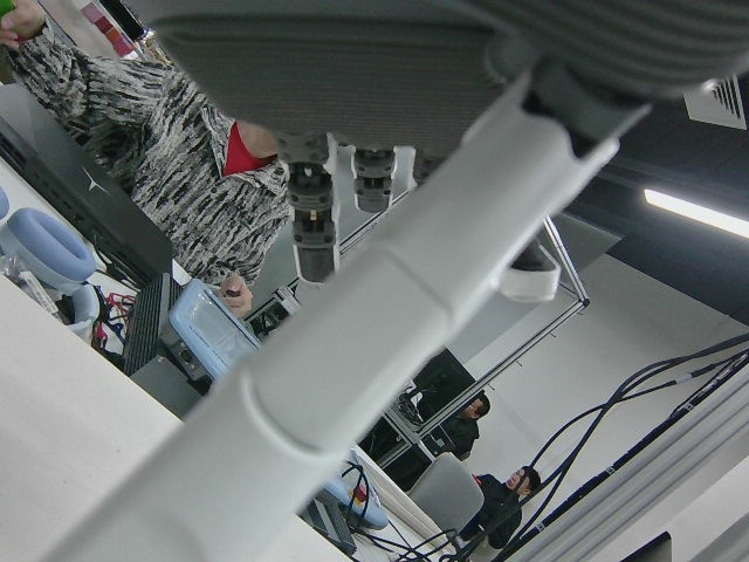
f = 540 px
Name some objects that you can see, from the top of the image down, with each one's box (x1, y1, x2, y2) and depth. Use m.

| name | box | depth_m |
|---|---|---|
| black computer monitor | [0, 84, 173, 287] | 0.745 |
| metal frame | [510, 366, 749, 562] | 0.672 |

